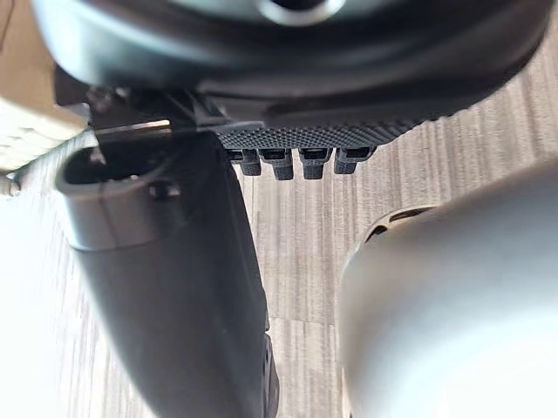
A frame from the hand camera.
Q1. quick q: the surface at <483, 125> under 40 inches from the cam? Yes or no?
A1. yes

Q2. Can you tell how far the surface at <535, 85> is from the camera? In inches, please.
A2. Its depth is about 20 inches.

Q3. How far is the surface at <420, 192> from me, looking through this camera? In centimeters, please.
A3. Maybe 59 centimeters.

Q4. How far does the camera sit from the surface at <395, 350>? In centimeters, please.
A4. 9 centimeters.

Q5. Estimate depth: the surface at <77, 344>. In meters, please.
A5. 1.19 meters, roughly.

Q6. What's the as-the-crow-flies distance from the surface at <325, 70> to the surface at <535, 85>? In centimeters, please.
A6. 72 centimeters

